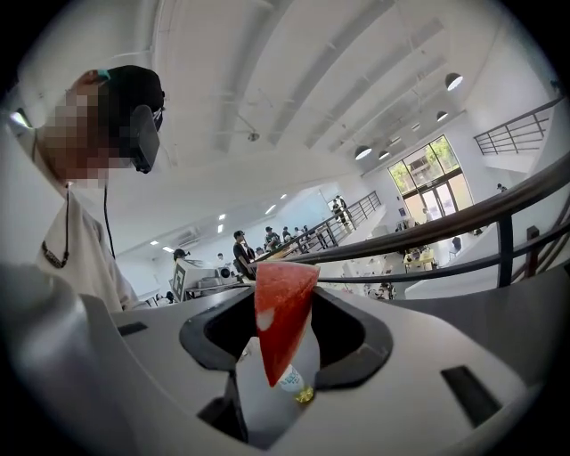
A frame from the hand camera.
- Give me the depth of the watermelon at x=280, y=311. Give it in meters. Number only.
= 0.07
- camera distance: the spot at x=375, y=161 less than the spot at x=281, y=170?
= No.
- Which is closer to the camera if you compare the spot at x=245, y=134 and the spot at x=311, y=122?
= spot at x=245, y=134
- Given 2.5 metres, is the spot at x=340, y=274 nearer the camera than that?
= No.
